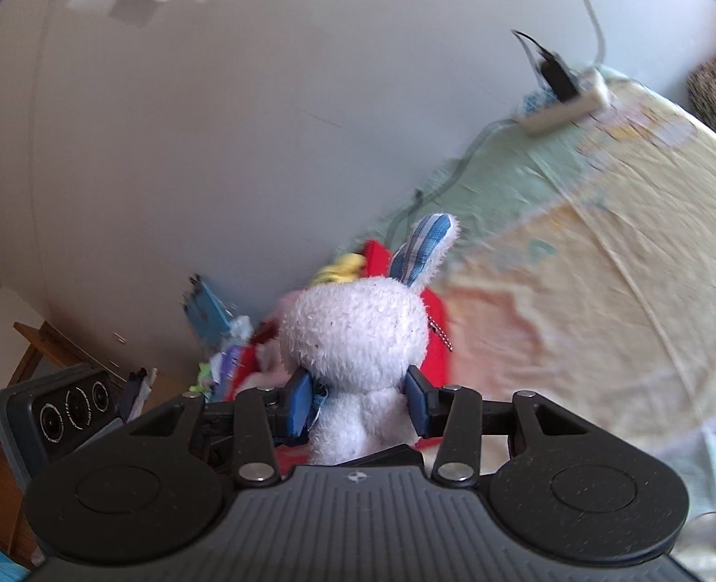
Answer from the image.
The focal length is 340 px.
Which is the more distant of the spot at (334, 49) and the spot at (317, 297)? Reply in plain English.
That would be the spot at (334, 49).
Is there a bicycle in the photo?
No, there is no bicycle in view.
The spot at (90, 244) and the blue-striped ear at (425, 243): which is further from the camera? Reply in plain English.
The more distant is the spot at (90, 244).
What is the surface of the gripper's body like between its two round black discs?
It has a row of raised parallel ridges.
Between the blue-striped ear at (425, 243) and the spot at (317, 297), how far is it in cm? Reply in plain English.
That's roughly 5.9 centimeters.
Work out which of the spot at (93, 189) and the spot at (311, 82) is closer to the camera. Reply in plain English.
The spot at (311, 82) is nearer the lens.
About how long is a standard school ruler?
About 30 centimeters
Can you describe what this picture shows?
A black gripper holds a fluffy pale stuffed toy in front of a light wall, with a pastel cloth spread out to the right and other colorful items behind the toy.
